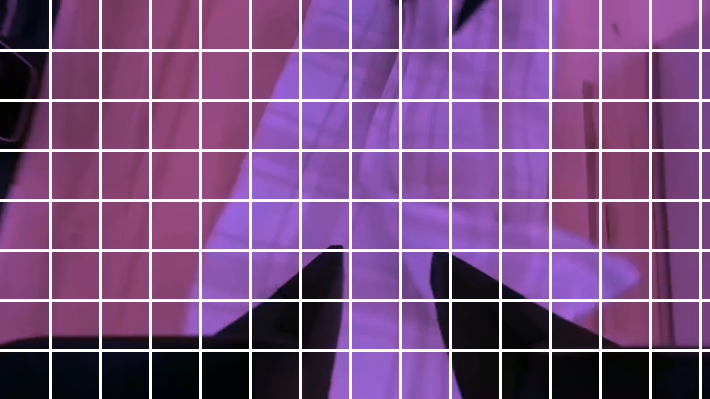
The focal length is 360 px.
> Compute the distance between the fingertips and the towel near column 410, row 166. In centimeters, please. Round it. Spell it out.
fourteen centimetres
